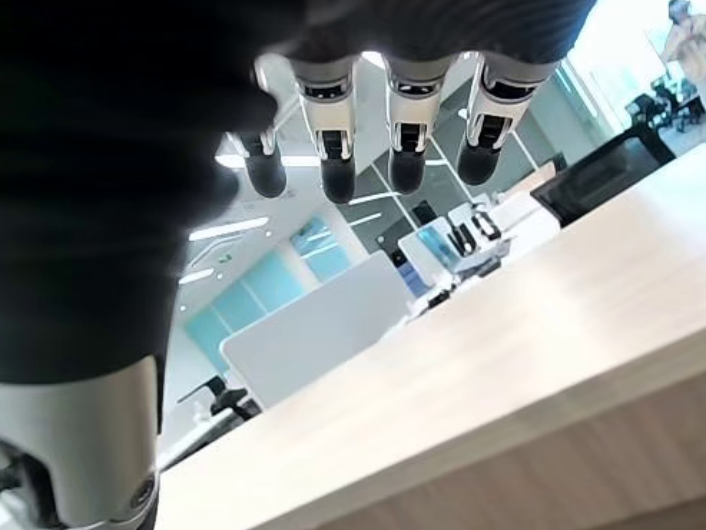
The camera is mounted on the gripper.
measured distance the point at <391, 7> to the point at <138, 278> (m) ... 0.061
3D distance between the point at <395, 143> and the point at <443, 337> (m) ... 0.259
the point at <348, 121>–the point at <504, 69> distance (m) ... 0.065
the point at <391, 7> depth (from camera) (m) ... 0.080
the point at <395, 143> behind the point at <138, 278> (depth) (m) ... 0.110
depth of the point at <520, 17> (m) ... 0.085
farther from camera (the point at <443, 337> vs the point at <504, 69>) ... point at <443, 337>
